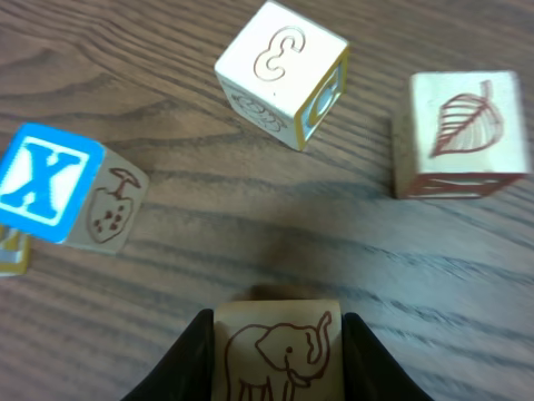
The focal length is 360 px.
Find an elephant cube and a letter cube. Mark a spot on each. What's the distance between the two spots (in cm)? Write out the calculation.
Elephant cube: at (277, 335), depth: about 8.2 cm
Letter cube: at (461, 152), depth: about 9.6 cm
Gap across the image: about 6.5 cm
Depth gap = 9.6 - 8.2 = 1.4 cm
Total distance = sqrt(gap across the image^2 + depth gap^2) = sqrt(6.5^2 + 1.4^2) = 6.6 cm
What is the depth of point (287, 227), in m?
0.125
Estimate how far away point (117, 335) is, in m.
0.120
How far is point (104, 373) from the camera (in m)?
0.117
